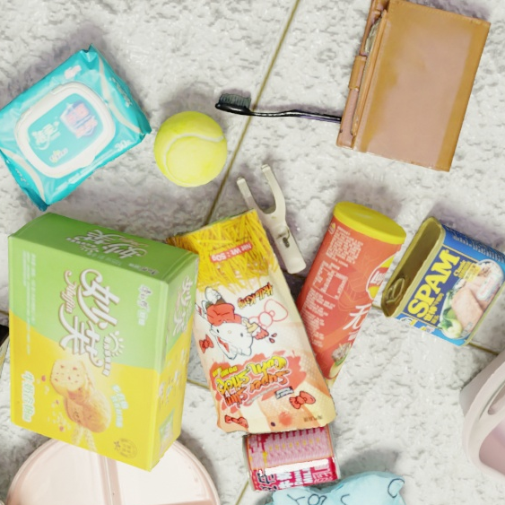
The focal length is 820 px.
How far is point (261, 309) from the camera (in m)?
0.732
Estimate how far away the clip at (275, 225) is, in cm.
76.7
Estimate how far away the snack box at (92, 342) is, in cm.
76.5
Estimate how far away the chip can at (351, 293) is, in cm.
78.8
